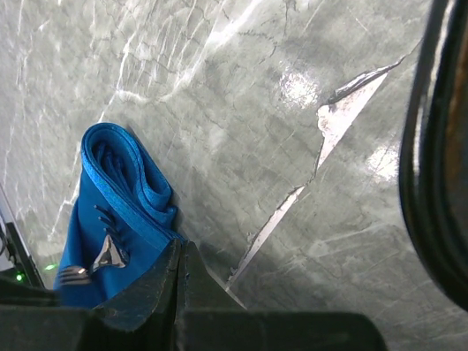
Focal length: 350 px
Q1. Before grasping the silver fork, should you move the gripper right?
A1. no

